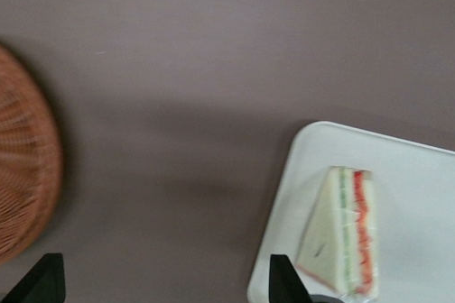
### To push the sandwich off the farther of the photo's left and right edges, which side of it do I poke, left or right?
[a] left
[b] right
b

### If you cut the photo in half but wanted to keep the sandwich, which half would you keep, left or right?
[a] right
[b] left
a

